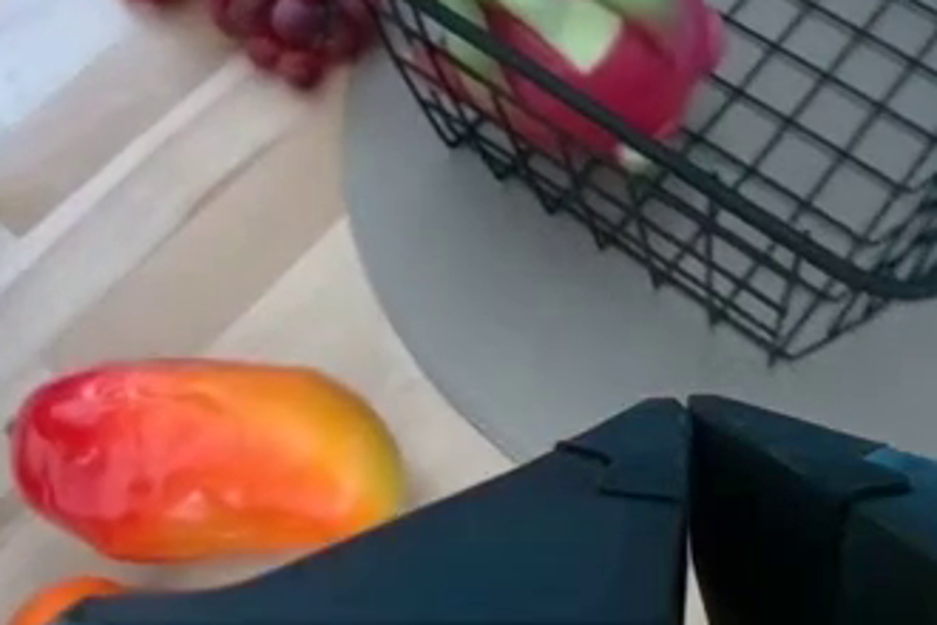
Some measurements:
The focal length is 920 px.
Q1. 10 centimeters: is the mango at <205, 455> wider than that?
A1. No.

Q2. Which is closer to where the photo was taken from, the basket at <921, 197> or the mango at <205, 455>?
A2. mango

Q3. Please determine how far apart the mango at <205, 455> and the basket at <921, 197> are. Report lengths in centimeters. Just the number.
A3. 27.4

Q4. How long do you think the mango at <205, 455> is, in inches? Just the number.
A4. 4.4

